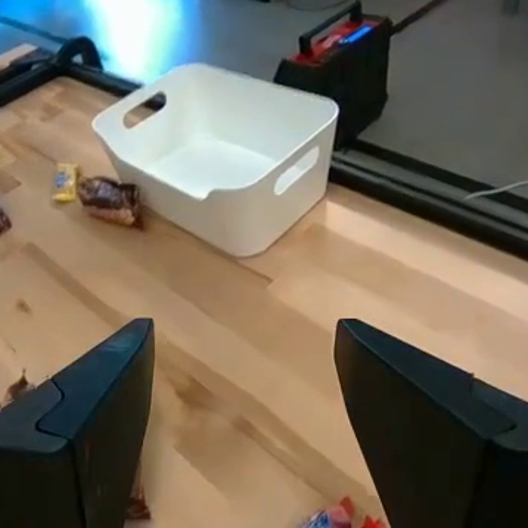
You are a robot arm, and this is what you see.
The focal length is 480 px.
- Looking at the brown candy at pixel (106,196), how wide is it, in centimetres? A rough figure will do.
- It measures about 4 cm.
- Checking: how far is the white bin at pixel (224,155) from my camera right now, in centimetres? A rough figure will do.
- About 50 cm.
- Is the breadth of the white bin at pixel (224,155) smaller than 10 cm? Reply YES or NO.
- NO
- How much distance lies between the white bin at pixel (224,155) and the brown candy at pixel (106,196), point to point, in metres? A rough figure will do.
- That's roughly 0.13 m.
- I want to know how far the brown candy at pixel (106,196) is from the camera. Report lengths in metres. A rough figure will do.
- That's 0.45 m.
